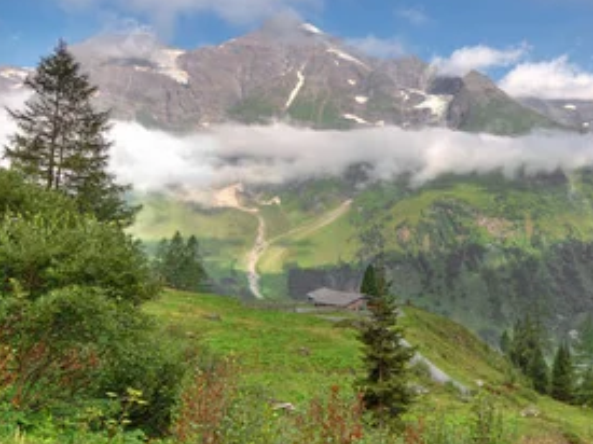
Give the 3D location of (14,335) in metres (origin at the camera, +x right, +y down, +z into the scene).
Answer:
(-6.06, 2.50, 14.46)

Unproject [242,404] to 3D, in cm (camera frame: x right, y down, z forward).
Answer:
(-66, 267, 865)

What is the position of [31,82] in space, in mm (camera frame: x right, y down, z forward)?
(-18409, -10310, 45271)

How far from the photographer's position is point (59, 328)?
1513 cm

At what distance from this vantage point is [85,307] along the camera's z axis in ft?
48.5

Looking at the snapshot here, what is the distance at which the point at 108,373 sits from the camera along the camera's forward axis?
15951mm

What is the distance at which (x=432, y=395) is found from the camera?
4157 cm

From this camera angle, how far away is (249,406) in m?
8.69

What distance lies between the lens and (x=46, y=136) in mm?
44936

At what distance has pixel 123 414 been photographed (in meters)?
13.2

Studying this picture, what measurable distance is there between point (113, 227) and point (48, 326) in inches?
151

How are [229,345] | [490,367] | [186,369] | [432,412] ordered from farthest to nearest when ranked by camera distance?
[490,367] > [229,345] > [432,412] > [186,369]

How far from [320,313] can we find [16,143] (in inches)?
1887

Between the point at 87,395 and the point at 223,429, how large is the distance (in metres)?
8.01

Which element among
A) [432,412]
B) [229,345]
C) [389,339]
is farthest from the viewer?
[229,345]

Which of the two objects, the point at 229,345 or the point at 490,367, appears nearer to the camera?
the point at 229,345

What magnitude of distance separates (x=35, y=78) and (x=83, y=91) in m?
2.99

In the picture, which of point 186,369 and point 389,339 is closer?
point 186,369

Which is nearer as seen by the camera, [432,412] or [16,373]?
[16,373]

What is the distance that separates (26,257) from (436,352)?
5694 cm

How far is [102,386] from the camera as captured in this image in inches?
623

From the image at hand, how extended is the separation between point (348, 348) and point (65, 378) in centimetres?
3822

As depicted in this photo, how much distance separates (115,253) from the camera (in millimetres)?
16348
